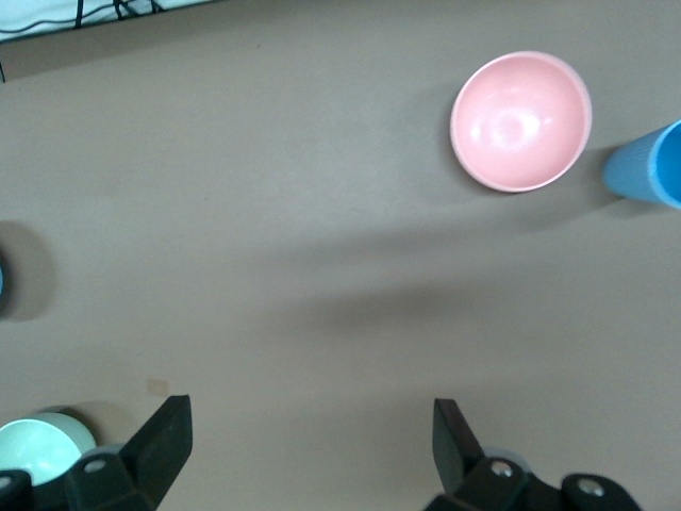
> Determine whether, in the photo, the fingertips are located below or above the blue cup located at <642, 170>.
below
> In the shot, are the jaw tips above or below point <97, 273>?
below
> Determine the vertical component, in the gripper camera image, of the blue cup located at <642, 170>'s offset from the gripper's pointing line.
up by 114 mm
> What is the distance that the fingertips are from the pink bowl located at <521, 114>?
roughly 410 mm
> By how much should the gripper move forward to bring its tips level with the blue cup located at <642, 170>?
roughly 222 mm
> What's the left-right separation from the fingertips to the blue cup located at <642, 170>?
right by 287 mm
